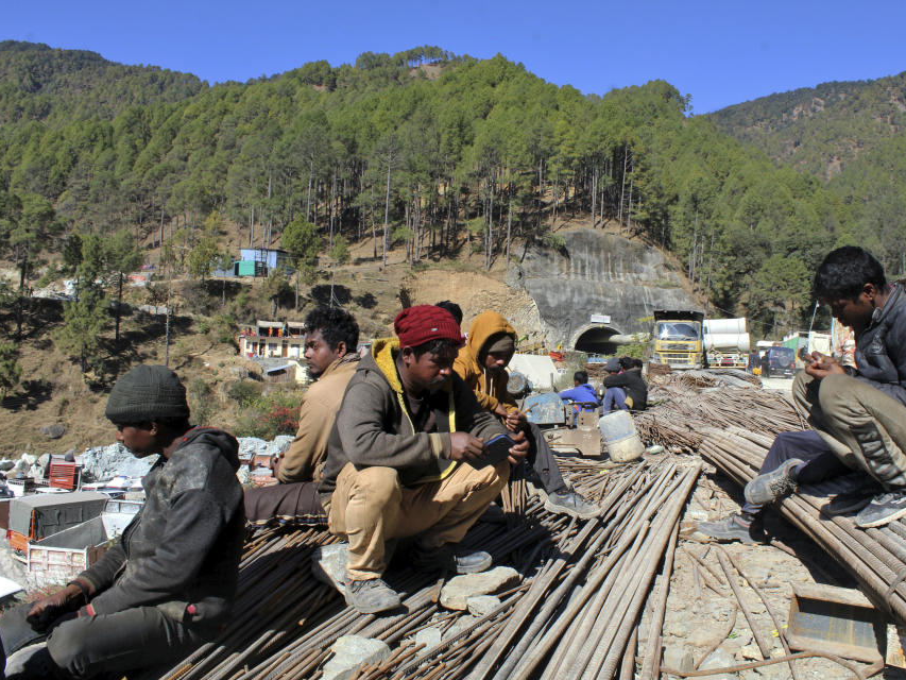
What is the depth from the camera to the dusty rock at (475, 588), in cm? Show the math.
Edge pixels: (439, 603), (514, 568)
Real size across the line of sight ~ 38.5 cm
Size in pixels = sqrt((514 - 439)**2 + (603 - 568)**2) = 83 px
Focal length ~ 660 px
Distance = focal length * real size / size in pixels = 660 * 38.5 / 83 = 306.1 cm
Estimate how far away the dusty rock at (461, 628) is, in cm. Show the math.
Edge pixels: (442, 639), (475, 617)
Real size across the line of sight ~ 17.3 cm
Size in pixels = sqrt((475 - 442)**2 + (639 - 617)**2) = 40 px
Distance = focal length * real size / size in pixels = 660 * 17.3 / 40 = 285.4 cm
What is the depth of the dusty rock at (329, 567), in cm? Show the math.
Edge pixels: (341, 542), (341, 593)
Real size across the line of sight ~ 23.9 cm
Size in pixels = 593 - 542 = 51 px
Distance = focal length * real size / size in pixels = 660 * 23.9 / 51 = 309.3 cm
